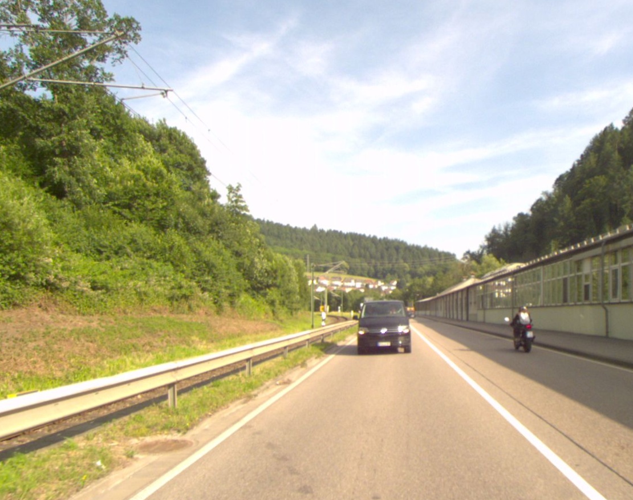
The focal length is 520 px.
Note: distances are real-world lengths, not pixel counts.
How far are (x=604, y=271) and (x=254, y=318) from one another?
39517mm

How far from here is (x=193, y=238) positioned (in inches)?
1825

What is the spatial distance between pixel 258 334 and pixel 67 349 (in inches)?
870

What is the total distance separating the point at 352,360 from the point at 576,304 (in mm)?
13318

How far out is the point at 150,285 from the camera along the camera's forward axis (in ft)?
113

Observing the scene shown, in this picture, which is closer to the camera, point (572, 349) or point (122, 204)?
point (572, 349)

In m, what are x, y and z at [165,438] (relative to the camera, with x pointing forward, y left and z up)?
(6.79, 1.89, -2.45)

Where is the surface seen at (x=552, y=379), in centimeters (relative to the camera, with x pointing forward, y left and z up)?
(1050, -520, -283)

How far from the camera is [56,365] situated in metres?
18.3

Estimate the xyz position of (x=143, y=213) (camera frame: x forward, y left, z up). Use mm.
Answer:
(50371, 15056, 2901)

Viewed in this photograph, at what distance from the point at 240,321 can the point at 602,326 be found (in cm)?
2983

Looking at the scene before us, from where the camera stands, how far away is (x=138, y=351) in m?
23.4

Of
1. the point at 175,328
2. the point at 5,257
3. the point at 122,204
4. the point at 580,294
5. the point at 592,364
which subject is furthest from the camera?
the point at 122,204

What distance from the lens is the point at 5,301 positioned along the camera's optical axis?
69.1ft

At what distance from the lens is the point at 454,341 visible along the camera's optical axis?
79.4ft

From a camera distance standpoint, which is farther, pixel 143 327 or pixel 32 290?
pixel 143 327

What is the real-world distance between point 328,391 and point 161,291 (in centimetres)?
2536

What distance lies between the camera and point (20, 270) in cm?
2158

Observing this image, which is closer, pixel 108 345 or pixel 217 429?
pixel 217 429

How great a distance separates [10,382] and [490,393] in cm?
1357

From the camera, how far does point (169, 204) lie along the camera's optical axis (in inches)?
2067

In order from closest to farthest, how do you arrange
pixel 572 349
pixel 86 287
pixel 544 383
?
pixel 544 383
pixel 572 349
pixel 86 287

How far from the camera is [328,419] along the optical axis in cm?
785
